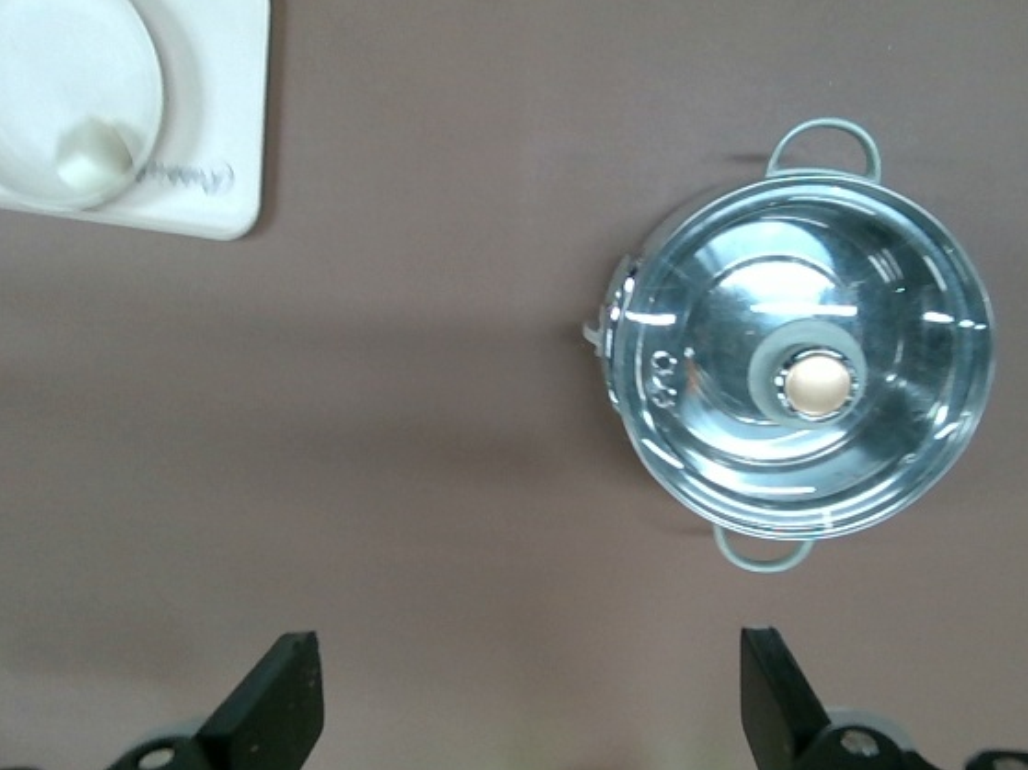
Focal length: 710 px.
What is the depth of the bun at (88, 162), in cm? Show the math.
True size ≈ 5.9 cm
Edge pixels: (66, 181), (121, 135)
Size in pixels = √((121 - 66)² + (181 - 135)²) = 72 px
Depth = focal length × true size / size in pixels = 710 × 5.9 / 72 = 58.2 cm
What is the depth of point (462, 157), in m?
0.578
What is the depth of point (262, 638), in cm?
69.0
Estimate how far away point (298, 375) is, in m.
0.630
